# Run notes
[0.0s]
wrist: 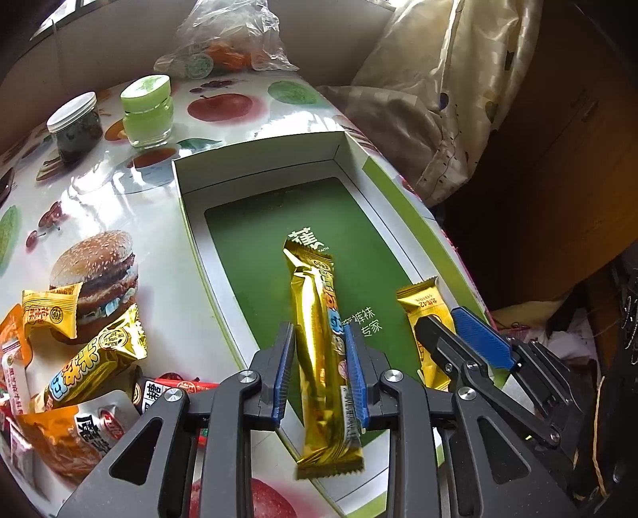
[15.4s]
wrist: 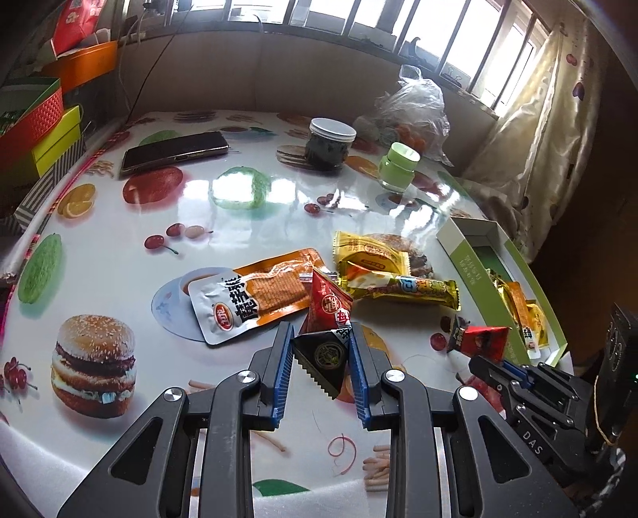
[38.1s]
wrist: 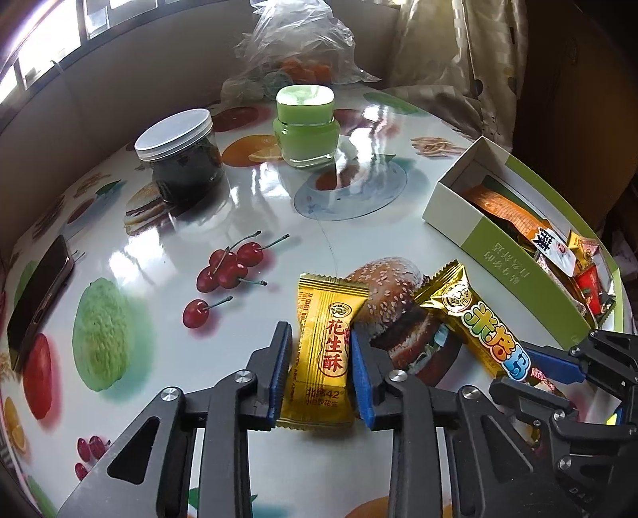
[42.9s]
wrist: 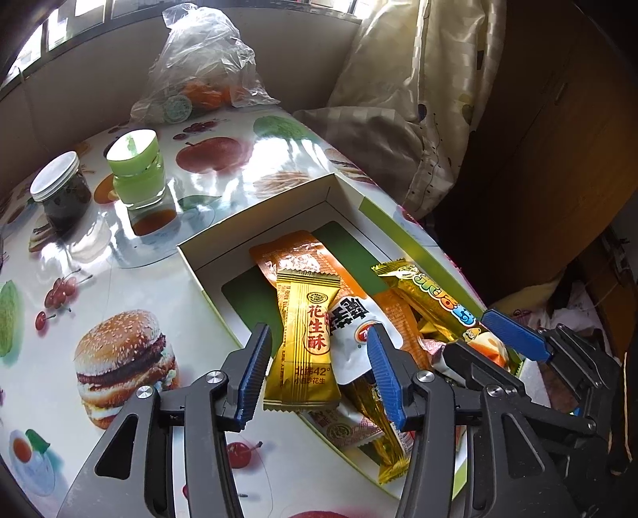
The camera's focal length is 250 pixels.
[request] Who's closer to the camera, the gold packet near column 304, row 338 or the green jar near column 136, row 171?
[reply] The gold packet
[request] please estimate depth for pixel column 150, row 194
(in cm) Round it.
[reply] 18 cm
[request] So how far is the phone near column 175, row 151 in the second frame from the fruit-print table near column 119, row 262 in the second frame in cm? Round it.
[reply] 19 cm
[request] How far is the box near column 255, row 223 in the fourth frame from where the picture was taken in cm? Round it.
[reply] 18 cm
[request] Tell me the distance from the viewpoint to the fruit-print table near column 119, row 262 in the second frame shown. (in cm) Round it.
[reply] 17 cm
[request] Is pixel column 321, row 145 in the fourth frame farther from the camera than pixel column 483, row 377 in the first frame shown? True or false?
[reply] True
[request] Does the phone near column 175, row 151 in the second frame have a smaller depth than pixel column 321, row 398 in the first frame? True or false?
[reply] False
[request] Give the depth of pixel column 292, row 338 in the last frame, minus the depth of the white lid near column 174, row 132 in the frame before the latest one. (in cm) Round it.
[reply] -3 cm
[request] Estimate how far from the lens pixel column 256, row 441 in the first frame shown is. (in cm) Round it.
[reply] 11 cm
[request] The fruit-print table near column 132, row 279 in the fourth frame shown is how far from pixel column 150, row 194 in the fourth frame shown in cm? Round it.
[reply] 8 cm
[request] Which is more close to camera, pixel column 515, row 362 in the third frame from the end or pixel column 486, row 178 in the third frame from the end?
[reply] Pixel column 515, row 362 in the third frame from the end
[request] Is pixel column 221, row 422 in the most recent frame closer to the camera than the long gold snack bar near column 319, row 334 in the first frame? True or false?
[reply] True
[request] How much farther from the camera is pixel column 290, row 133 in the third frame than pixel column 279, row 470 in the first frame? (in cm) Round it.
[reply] 7 cm
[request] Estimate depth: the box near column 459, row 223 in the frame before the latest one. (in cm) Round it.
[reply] 15 cm
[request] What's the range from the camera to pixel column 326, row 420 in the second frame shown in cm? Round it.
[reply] 15 cm
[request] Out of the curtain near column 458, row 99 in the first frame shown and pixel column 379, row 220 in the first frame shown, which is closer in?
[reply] Pixel column 379, row 220 in the first frame shown
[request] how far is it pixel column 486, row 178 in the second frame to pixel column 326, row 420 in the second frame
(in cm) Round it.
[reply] 87 cm
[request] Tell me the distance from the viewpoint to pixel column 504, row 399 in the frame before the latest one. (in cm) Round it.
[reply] 9 cm
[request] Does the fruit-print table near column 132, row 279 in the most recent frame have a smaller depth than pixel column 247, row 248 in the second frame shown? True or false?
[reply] True
